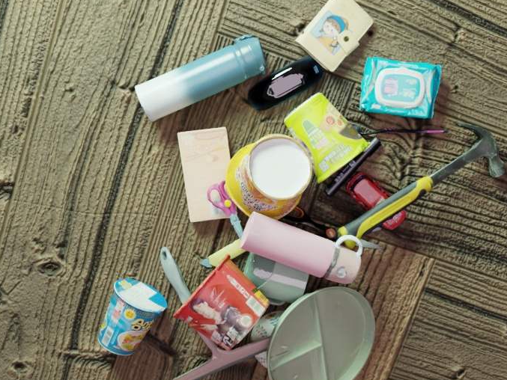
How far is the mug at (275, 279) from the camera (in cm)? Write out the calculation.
Edge pixels: (242, 269), (304, 292)
Physical size across the view ≈ 11.8 cm
Apparent size = √((304 − 242)² + (292 − 269)²) = 66 px
Focal length ≈ 690 px
Depth = focal length × physical size ÷ apparent size = 690 × 11.8 ÷ 66 = 123.4 cm
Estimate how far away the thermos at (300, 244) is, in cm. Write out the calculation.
Edge pixels: (244, 229), (359, 272)
Physical size across the view ≈ 20.3 cm
Apparent size = √((359 − 244)² + (272 − 229)²) = 123 px
Depth = focal length × physical size ÷ apparent size = 690 × 20.3 ÷ 123 = 113.9 cm
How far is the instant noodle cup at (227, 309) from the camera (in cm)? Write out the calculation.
Edge pixels: (174, 317), (232, 261)
Physical size across the view ≈ 13.3 cm
Apparent size = √((232 − 174)² + (317 − 261)²) = 81 px
Depth = focal length × physical size ÷ apparent size = 690 × 13.3 ÷ 81 = 113.3 cm
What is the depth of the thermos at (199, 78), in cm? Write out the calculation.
Edge pixels: (139, 103), (262, 49)
Physical size across the view ≈ 22.2 cm
Apparent size = √((262 − 139)² + (103 − 49)²) = 134 px
Depth = focal length × physical size ÷ apparent size = 690 × 22.2 ÷ 134 = 114.3 cm
